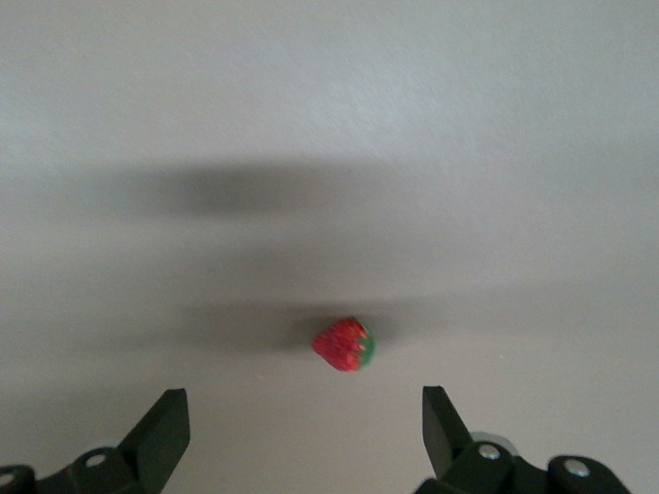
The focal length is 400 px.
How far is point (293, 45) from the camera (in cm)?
21.9
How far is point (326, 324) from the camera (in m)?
0.265
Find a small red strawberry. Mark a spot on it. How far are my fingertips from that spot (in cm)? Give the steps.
Where the fingertips would meet: pixel (305, 393), depth ≈ 16.4 cm
Small red strawberry: pixel (346, 344), depth ≈ 25.1 cm
Ahead = object depth − fingertip depth = 25.1 − 16.4 = 8.7 cm
Right of the fingertips ≈ 2.0 cm
Down from the fingertips ≈ 0.0 cm
Straight-line distance = √(ahead² + right² + down²) = √(8.7² + 2.0² + 0.0²) = 8.9 cm
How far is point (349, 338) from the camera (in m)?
0.252
